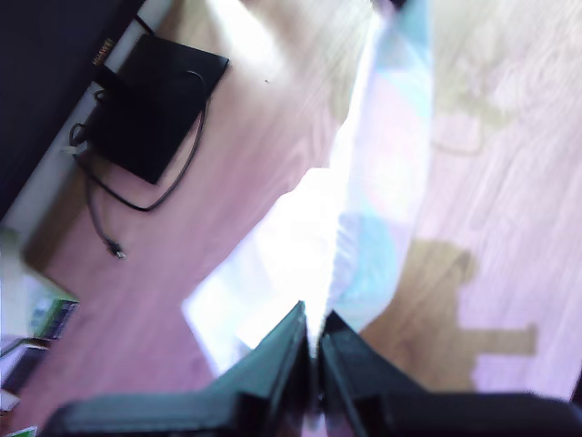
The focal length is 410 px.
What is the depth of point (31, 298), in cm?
46.7
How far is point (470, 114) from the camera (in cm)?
36.7
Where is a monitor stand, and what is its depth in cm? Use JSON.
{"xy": [152, 102], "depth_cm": 53.7}
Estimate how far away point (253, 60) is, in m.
0.500
